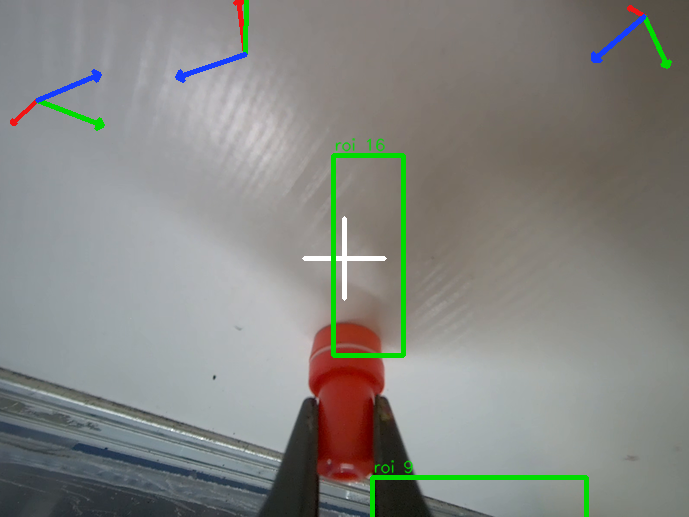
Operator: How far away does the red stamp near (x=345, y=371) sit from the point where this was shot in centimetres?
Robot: ~9.0 cm
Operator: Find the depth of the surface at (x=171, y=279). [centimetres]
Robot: ~8.7 cm
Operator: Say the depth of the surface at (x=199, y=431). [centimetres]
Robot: ~15.9 cm
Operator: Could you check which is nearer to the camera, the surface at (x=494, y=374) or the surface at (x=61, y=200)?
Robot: the surface at (x=61, y=200)
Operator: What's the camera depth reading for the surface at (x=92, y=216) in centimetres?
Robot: ~7.2 cm
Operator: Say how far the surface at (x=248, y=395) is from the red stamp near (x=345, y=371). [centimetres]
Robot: ~6.6 cm
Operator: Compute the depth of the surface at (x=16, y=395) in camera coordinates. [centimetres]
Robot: ~13.8 cm
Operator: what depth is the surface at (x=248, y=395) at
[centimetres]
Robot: ~13.2 cm
